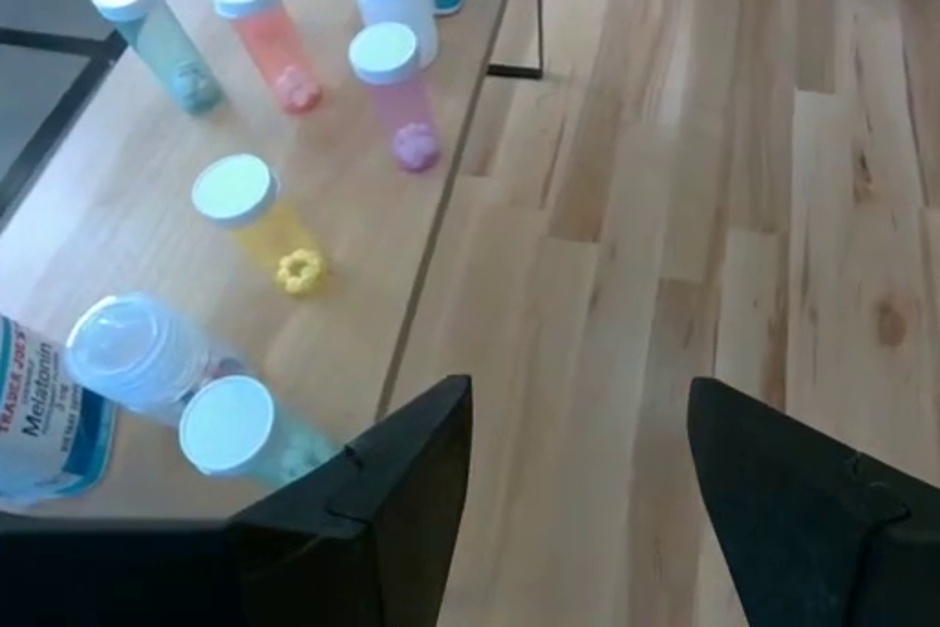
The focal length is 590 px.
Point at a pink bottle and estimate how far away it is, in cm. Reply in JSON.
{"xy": [388, 64], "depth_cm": 21.9}
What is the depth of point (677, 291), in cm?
40.2
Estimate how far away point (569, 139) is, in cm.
46.5
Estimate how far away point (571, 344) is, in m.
0.388
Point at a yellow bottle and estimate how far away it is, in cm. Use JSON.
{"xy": [238, 192], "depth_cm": 19.5}
